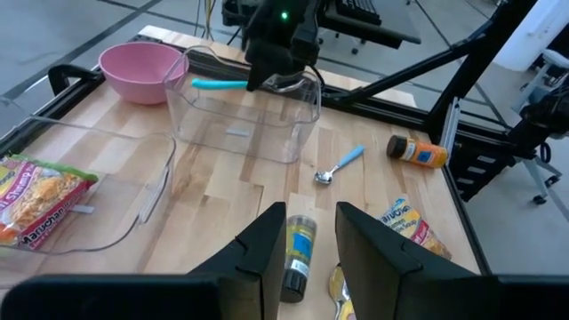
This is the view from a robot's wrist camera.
Measured in 3D, the distance from the spice bottle at (298, 253) to the pink bowl at (142, 68) is 19.0 inches.
Comparing how far the surface at (196, 243) and the surface at (258, 231) are from the camera, the nearer is the surface at (258, 231).
The picture puts the pink bowl at (142, 68) at a depth of 22.7 inches.
The camera is separated from the surface at (300, 95) by 26.4 inches.
distance from the surface at (296, 296) to the surface at (196, 243) is roughly 5.9 inches
